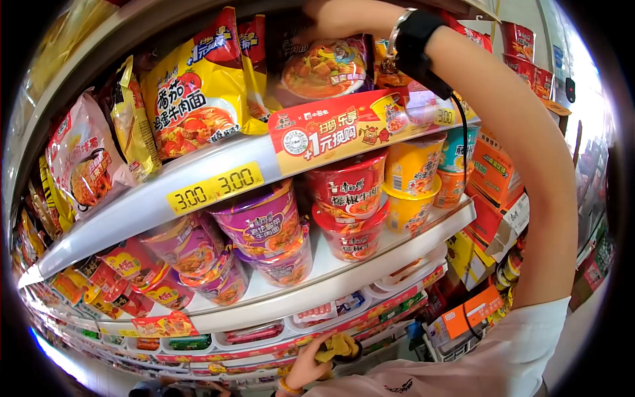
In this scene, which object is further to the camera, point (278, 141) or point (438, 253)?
point (438, 253)

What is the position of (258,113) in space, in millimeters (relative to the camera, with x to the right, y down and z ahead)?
(-60, -90, 209)

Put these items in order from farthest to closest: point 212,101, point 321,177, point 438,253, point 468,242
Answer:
1. point 468,242
2. point 438,253
3. point 321,177
4. point 212,101

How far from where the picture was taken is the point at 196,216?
24.5cm

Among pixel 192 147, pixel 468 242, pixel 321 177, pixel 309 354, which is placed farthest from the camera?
pixel 468 242

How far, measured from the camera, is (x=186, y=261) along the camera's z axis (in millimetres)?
242

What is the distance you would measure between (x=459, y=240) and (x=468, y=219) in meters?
0.49

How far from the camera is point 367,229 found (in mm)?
296

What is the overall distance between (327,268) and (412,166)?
23.9 centimetres

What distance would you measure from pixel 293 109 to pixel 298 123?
1.5cm

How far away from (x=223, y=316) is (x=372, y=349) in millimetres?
1162

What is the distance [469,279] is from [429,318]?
570 mm

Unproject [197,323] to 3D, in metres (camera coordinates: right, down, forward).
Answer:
(-0.238, 0.270, 0.306)

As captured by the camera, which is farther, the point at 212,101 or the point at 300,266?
the point at 300,266

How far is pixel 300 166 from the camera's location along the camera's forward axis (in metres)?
0.19

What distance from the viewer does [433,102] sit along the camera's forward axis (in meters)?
0.21

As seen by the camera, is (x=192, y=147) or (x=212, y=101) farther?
(x=192, y=147)

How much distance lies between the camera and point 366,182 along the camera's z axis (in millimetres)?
255

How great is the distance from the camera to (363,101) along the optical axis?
0.19m

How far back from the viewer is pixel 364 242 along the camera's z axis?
12.55 inches

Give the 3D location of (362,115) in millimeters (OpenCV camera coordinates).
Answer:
(52, -80, 192)

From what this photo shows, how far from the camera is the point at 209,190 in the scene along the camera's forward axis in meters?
0.18

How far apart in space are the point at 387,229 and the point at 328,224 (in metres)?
0.16
